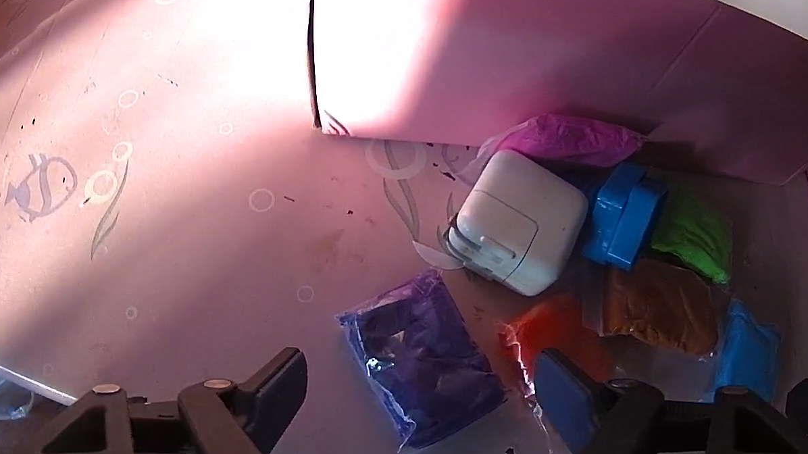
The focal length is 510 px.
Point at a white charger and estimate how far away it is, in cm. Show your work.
Location: (519, 222)
Edges: (489, 279), (548, 170)
Size in the image = sqrt((548 - 489)^2 + (279 - 170)^2) = 124 px
Actual size ≈ 4.9 cm
Distance from the camera = focal length * actual size / size in the image = 510 * 4.9 / 124 = 20.2 cm
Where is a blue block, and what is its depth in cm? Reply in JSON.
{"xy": [623, 219], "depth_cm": 19.0}
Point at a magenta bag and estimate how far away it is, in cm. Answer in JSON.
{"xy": [569, 138], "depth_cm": 19.0}
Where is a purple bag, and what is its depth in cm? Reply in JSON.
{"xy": [424, 367], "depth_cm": 17.1}
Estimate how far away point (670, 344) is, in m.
0.190
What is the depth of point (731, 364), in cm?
19.2
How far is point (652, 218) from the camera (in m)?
0.188
